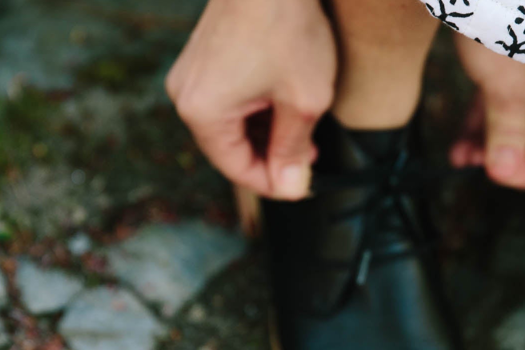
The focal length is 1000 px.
To grasp the tied shoelace bow at (378, 212), the gripper must open about 0.067 m.
A straight line from the tied shoelace bow at (378, 212) to the black leather shoe at (374, 321) would be 0.052 m long.
